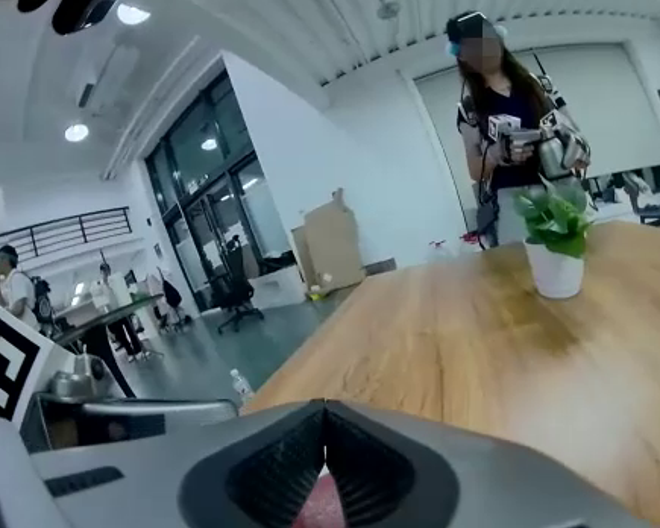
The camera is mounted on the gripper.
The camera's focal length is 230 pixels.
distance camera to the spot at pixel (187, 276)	4.96m
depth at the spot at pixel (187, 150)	4.36m
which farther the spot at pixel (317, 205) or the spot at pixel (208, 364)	The spot at pixel (317, 205)
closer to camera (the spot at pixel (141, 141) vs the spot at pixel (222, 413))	The spot at pixel (222, 413)
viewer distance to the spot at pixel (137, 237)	4.89m
